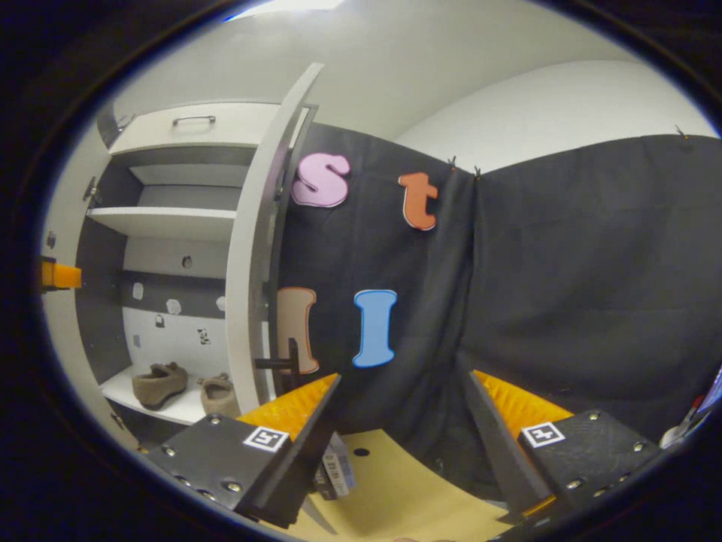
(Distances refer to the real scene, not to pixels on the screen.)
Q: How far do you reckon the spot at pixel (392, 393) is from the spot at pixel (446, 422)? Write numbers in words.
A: thirty-five centimetres
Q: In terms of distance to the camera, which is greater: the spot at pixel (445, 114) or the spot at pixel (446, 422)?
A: the spot at pixel (445, 114)
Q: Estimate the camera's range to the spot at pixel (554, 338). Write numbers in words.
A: fifty-four centimetres
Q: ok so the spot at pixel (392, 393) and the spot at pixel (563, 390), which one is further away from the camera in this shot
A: the spot at pixel (392, 393)
